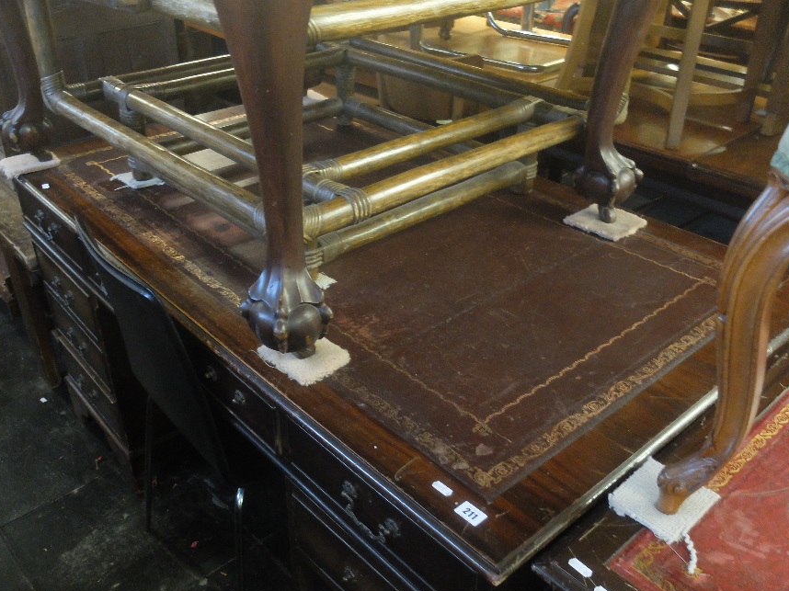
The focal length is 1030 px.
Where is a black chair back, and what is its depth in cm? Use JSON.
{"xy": [158, 354], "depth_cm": 139.4}
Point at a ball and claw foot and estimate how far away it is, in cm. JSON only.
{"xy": [288, 325], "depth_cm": 119.3}
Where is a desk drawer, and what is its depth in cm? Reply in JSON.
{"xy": [387, 528], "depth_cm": 115.5}
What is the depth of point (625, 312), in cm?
134.7
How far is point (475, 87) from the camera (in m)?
1.663
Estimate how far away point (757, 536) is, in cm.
107.5
